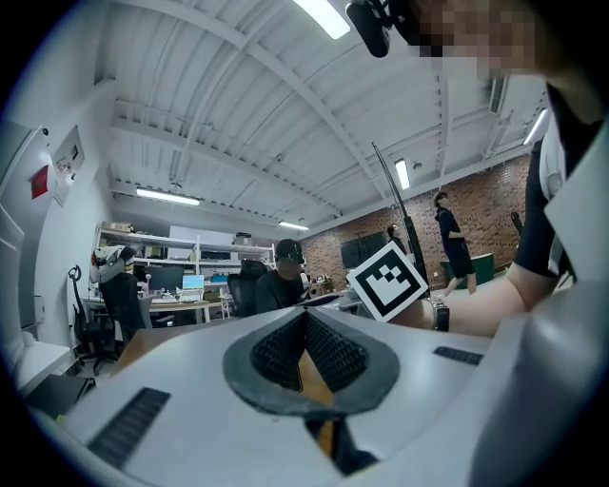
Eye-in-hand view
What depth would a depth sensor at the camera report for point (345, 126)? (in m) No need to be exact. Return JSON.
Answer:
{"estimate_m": 1.7}
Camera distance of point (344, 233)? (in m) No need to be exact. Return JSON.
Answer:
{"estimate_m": 4.4}
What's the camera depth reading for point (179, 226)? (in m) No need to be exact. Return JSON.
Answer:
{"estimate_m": 2.9}
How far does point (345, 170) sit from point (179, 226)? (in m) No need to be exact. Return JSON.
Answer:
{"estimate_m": 4.2}
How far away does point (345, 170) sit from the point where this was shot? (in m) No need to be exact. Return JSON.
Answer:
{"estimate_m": 2.7}
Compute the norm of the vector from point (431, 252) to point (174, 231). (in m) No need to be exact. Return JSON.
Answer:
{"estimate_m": 6.5}
